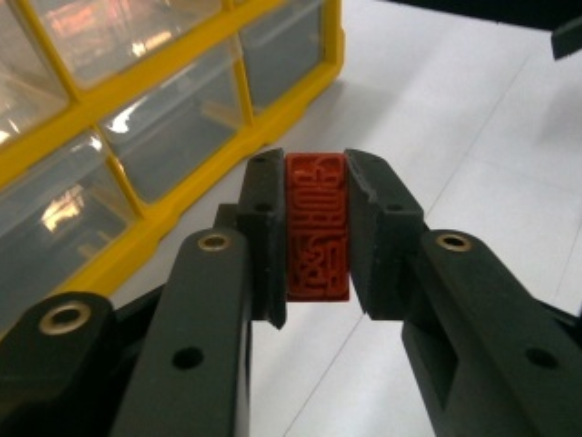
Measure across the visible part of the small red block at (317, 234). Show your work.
Real span ≈ 4.0 cm
Opposite edges: (317, 153), (317, 301)
Span in pixels = 301 - 153 = 148 px
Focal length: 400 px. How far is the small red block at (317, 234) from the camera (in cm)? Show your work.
Depth = focal length * real span / span in pixels = 400 * 4.0 / 148 = 10.8 cm
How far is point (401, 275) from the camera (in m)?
0.087
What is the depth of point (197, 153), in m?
0.302
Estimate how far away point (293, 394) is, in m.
0.219
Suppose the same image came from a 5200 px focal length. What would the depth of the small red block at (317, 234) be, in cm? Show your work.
Depth = focal length * real span / span in pixels = 5200 * 4.0 / 148 = 140.5 cm
